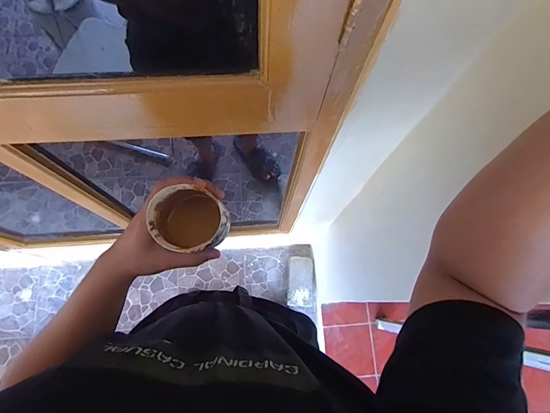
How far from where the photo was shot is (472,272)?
28.1 cm

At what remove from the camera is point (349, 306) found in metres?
1.376

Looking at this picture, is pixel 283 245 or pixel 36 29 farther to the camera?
pixel 36 29

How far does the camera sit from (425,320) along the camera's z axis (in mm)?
291

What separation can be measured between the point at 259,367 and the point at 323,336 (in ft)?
3.989

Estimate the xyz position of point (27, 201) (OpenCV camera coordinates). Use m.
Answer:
(-1.157, -0.023, 1.588)

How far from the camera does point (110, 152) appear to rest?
1678mm

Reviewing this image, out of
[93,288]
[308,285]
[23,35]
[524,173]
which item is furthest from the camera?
[23,35]

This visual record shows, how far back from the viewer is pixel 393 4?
30.0 centimetres

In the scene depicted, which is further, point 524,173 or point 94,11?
point 94,11

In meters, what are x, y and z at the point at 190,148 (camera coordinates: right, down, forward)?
(-0.412, -0.282, 1.654)

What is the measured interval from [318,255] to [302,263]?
0.094 metres

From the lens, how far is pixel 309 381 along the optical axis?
11.23 inches

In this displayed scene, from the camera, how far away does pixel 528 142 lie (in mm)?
220

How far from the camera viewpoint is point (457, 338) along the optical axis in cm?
26.4

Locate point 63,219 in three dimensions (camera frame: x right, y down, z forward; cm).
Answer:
(-97.5, 6.0, 156.2)

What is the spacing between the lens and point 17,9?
190.9cm

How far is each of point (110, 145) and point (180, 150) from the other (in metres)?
0.344

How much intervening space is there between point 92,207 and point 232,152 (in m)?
1.070

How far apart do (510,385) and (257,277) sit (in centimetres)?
131.7

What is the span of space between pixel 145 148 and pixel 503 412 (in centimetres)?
170.0

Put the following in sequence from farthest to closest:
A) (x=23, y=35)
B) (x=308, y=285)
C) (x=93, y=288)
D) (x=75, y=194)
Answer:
(x=23, y=35) → (x=308, y=285) → (x=75, y=194) → (x=93, y=288)

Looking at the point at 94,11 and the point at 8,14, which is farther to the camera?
the point at 8,14
